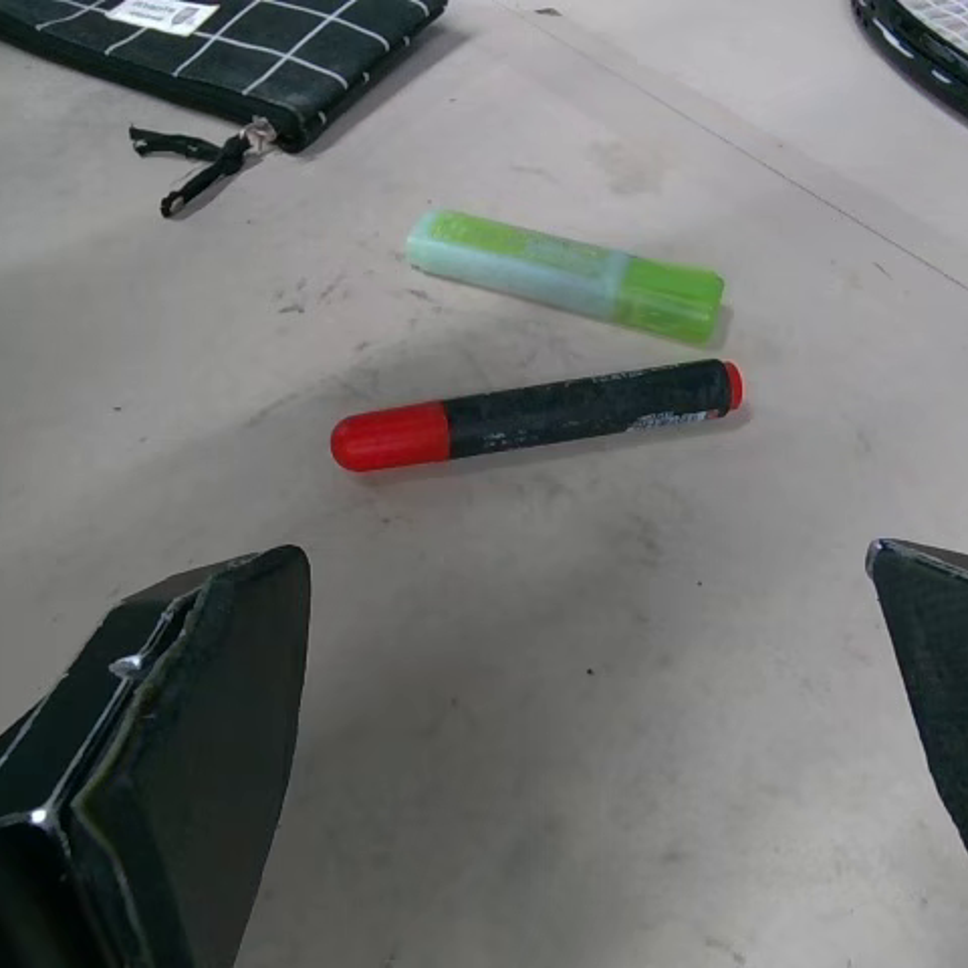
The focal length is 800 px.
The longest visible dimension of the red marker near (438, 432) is 0.119 meters.
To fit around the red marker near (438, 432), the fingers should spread 0.016 meters.
